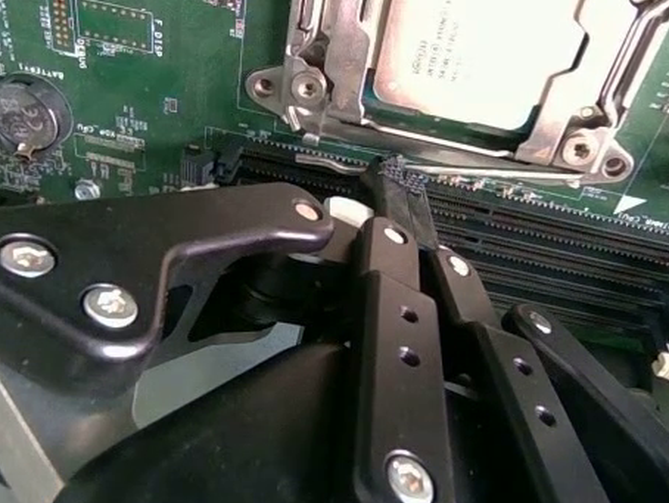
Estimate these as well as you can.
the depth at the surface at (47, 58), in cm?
15.7 cm from the camera.
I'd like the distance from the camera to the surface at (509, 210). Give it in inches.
Looks like 6.4 in.
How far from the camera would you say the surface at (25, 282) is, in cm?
It's roughly 7.0 cm from the lens.
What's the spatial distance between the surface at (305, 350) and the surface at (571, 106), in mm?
I get 90 mm.
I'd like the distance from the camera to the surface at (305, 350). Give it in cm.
The depth is 9.0 cm.
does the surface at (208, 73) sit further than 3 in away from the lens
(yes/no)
Yes
